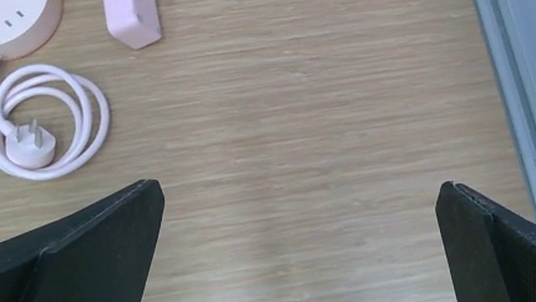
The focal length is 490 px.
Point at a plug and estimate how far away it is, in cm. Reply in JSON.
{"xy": [29, 144], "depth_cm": 39.5}
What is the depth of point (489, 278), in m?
0.109
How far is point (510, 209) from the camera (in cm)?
42.2
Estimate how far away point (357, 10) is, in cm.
46.9
